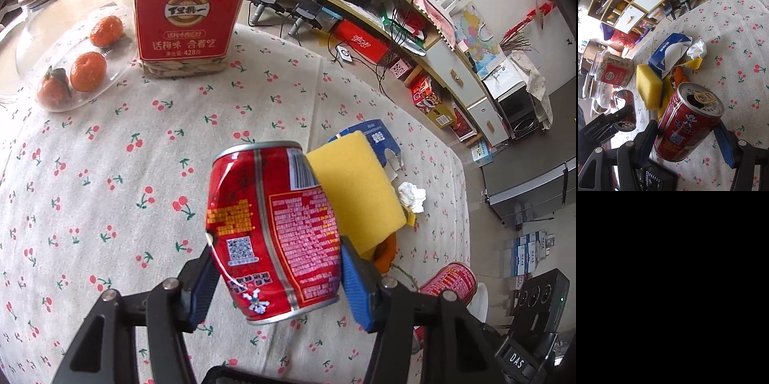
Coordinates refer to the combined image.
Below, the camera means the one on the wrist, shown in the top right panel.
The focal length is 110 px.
1. In this picture, how far from the camera is the opened can at x=689, y=125 in cm?
8.9
2. Grasp planning: width of the opened can at x=689, y=125 in cm?
4.6
